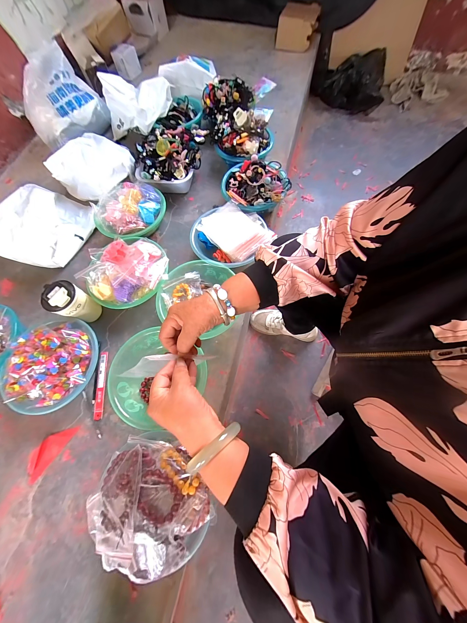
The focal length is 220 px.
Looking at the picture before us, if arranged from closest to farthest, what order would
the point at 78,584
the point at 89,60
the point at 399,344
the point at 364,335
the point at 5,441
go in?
1. the point at 399,344
2. the point at 364,335
3. the point at 78,584
4. the point at 5,441
5. the point at 89,60

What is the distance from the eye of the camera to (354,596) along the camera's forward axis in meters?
0.182

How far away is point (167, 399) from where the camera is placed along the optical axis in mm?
265

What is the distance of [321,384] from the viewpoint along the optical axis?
72.0cm

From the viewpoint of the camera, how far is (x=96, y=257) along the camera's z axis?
0.665 m

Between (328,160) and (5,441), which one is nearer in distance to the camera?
(5,441)

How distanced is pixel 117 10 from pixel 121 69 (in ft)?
0.663

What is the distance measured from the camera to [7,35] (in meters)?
0.918

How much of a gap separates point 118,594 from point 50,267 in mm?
870

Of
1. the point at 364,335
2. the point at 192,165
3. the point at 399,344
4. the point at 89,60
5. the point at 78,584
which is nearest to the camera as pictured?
the point at 399,344

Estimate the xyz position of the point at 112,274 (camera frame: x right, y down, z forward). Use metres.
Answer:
(-0.335, -0.102, 0.604)

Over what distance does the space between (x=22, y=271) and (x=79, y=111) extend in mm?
732

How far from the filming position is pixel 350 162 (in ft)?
3.680

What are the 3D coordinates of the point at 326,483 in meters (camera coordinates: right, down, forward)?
(0.110, 0.203, 0.257)

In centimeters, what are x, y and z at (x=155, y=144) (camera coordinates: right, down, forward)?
(-28.0, -59.9, 78.1)

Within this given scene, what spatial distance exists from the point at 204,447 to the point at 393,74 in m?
2.176

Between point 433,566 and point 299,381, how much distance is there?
597 millimetres

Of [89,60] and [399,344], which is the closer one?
[399,344]

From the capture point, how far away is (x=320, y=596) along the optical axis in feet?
0.611

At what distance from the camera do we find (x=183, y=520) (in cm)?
40.7

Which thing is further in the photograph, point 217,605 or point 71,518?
point 217,605

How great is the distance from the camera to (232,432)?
258 mm

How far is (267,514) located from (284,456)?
21.56 inches
